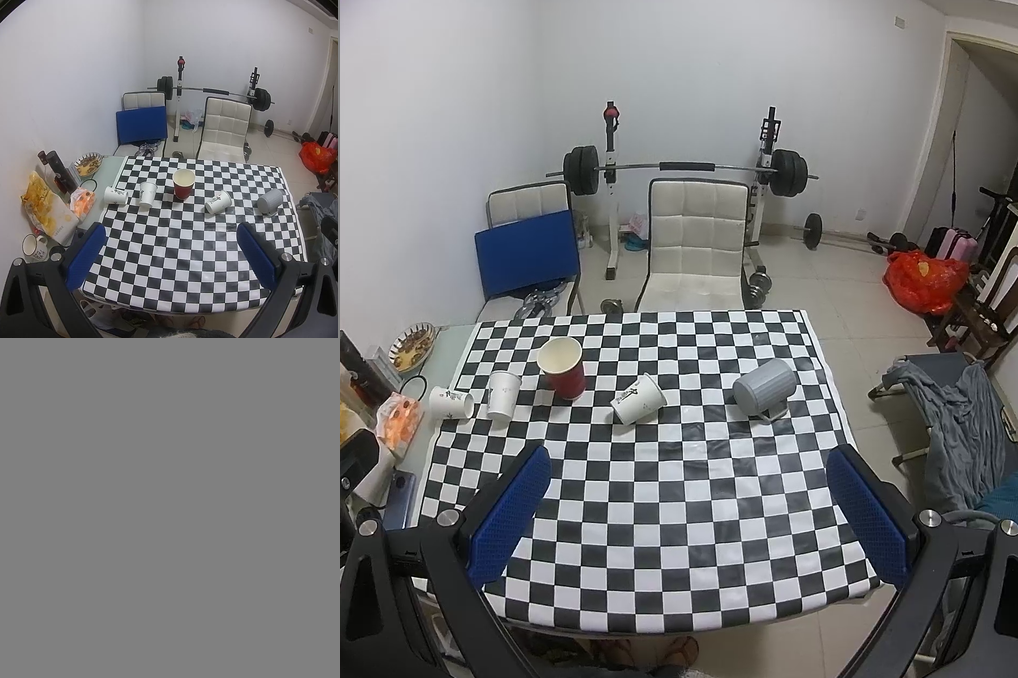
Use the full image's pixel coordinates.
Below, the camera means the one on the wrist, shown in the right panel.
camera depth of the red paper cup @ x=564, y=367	57.0 cm
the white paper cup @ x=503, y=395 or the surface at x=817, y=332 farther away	the surface at x=817, y=332
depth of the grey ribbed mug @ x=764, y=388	58.4 cm
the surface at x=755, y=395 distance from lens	57.5 cm
